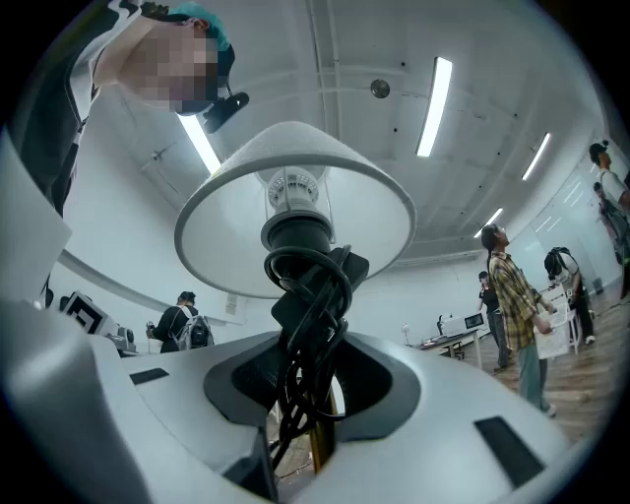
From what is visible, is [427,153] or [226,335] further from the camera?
[226,335]

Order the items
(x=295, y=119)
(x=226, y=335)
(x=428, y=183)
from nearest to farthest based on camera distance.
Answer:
(x=295, y=119) → (x=428, y=183) → (x=226, y=335)

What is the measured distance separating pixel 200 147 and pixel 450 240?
21.637 feet

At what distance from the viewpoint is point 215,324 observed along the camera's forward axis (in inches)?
111.30

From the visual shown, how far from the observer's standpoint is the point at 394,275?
4081 mm

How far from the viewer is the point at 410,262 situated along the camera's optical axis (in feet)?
12.68

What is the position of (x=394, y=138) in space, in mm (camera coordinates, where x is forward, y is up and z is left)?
(1925, 1896, -1297)

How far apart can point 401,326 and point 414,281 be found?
139.3 centimetres

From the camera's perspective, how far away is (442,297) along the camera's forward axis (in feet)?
11.36

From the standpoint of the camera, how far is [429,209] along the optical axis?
3.33 meters

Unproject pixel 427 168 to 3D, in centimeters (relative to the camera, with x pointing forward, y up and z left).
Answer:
(236.4, 171.7, -228.1)

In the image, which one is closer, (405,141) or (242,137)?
(242,137)

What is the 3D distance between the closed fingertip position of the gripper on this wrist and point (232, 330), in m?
4.37

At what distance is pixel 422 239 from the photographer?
4358 mm

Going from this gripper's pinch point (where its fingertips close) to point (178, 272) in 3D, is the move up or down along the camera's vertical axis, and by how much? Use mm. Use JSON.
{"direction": "down", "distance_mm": 297}

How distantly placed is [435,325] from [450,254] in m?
2.15

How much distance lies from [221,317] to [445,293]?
6103mm

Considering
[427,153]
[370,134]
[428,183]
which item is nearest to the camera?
[427,153]

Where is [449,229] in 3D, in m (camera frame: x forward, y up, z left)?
(4.084, 0.801, -4.616)

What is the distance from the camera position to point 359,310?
375.7 cm

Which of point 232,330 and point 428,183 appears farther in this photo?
point 232,330

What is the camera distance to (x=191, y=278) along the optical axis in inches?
94.77

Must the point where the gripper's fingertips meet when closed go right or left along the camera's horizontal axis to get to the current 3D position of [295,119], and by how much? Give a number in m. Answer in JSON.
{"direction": "left", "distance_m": 0.260}

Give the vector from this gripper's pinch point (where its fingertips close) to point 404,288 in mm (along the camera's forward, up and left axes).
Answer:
(3716, -974, -2531)

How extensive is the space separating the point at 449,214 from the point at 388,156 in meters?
3.02

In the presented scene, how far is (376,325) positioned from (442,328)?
1955 mm

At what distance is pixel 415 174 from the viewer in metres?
2.51
